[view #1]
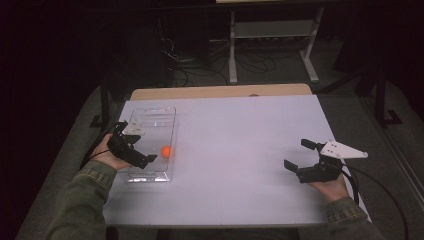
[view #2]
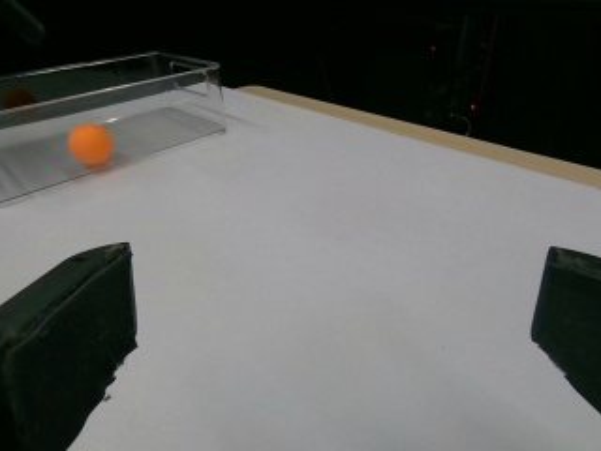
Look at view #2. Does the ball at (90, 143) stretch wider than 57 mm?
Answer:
No
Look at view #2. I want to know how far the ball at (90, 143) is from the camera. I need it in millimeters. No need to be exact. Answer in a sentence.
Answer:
The depth of the ball at (90, 143) is 389 mm.
